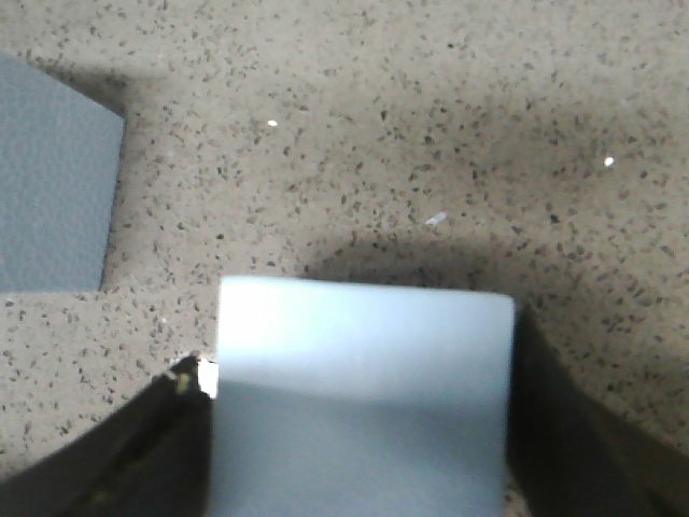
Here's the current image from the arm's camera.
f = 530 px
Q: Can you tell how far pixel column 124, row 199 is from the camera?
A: 17.7 centimeters
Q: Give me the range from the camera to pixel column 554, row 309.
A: 15.6 centimeters
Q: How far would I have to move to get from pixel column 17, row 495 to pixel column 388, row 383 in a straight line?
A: 5.9 centimeters
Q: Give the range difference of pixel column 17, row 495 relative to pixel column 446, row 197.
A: -9.7 centimeters
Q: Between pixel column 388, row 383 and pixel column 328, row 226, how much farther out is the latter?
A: 6.8 centimeters
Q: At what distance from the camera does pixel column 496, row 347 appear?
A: 9.8 centimeters
